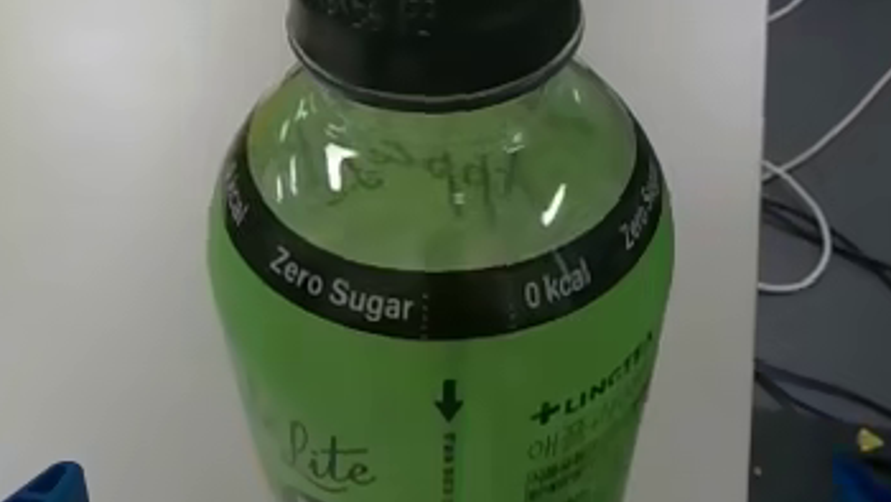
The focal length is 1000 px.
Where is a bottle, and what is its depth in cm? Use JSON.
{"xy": [441, 291], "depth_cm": 11.1}
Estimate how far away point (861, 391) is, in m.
1.168
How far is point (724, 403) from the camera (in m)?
0.298
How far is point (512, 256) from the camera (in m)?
0.112
